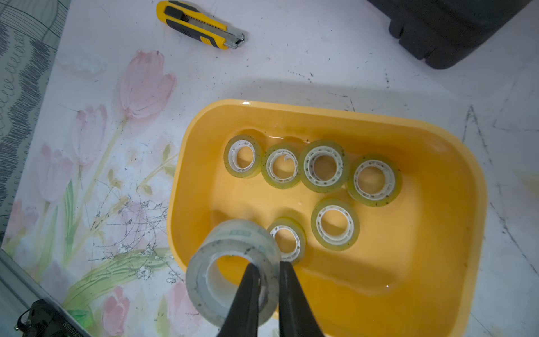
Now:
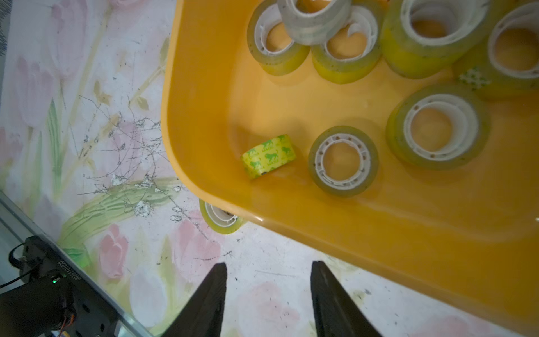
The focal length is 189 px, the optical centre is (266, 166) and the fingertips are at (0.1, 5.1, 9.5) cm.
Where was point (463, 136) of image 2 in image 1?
[348, 230]
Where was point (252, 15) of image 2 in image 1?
[226, 144]
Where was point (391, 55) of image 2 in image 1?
[305, 181]
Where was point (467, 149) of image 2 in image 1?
[350, 239]
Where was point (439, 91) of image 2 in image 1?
[333, 203]
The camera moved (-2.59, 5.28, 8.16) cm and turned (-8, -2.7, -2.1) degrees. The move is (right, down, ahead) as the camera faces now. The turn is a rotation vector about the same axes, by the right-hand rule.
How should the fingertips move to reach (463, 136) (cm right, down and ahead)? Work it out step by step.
In image 1: (348, 230)
Lens distortion: small
Corrected for the turn = (348, 230) rotated by (8, 2.7, 2.1) degrees = (354, 206)
Disparity in x = 354 - 463 = -109 px
Pixels from centre = 354 - 266 = 88 px
Depth = (focal length * move right - pixels from centre * move ahead) / disparity = (189 * (-2.59) - 88 * 8.16) / (-109) = (-489.51 - 718.08) / (-109) = -1207.59 / (-109) = 11.1 cm
Right of the camera ≈ 11.6 cm
Down from the camera ≈ -1.6 cm
Offset = (right, down, depth) - fingertips = (11.6, -1.6, 11.1) - (0.1, 5.1, 9.5) = (11.5, -6.7, 1.6) cm
Would closing now pinch that exact spot? no
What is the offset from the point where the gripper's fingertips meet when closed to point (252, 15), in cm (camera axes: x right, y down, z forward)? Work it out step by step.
In image 1: (226, 144)
Lens distortion: small, but non-square pixels can throw off triangulation
Estimated depth ≈ 14.9 cm
Right of the camera ≈ -1.1 cm
Down from the camera ≈ -11.1 cm
Offset = (right, down, depth) - fingertips = (-1.1, -11.1, 14.9) - (0.1, 5.1, 9.5) = (-1.2, -16.2, 5.4) cm
Would closing now pinch that exact spot? no
